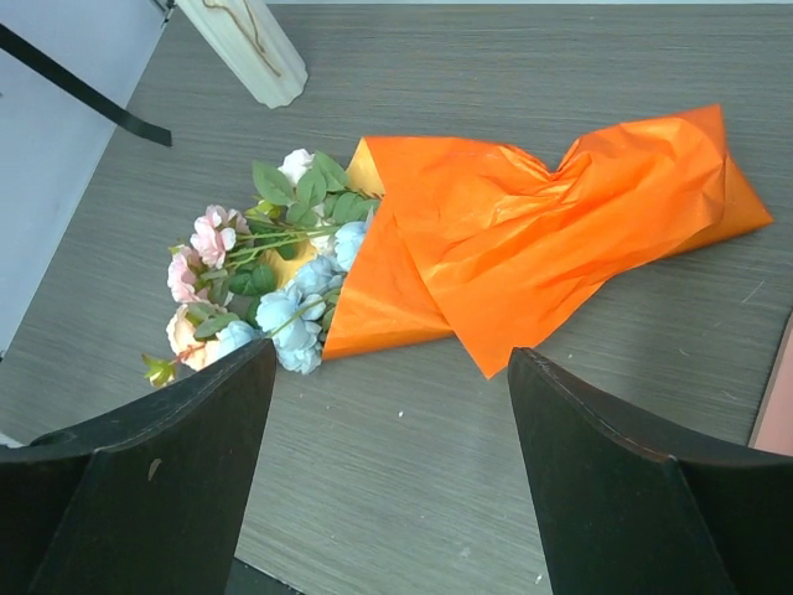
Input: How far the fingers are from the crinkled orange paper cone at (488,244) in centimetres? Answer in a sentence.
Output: The separation between the fingertips and the crinkled orange paper cone at (488,244) measures 31.2cm.
